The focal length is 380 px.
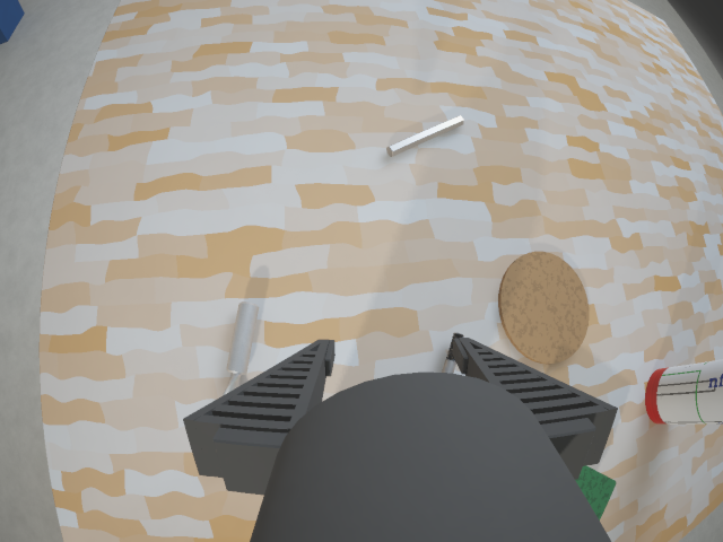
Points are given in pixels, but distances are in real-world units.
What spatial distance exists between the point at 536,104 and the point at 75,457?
0.503 m

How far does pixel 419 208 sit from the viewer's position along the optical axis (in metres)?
0.281

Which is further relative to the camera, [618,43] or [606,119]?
[618,43]

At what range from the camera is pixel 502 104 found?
331 mm

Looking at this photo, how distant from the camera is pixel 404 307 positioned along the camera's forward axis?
0.258 metres

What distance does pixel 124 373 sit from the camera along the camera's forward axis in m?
0.211

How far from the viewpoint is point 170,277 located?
234 mm

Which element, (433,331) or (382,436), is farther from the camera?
(433,331)

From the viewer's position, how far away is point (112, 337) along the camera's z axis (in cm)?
21.5

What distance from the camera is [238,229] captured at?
0.252m

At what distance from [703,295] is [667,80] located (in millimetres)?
393

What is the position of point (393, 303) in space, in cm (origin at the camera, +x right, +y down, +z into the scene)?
(2.2, 2.2, 25.7)

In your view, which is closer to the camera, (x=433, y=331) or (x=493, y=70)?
(x=433, y=331)

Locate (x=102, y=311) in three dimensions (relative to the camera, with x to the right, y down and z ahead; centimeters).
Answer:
(-17.6, 2.7, 21.8)

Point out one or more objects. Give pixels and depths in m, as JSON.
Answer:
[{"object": "coaster", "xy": [543, 307], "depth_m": 0.273}]

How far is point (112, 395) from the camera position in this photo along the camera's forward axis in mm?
205

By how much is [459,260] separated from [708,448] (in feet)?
1.268

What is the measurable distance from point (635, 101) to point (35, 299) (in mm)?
1548
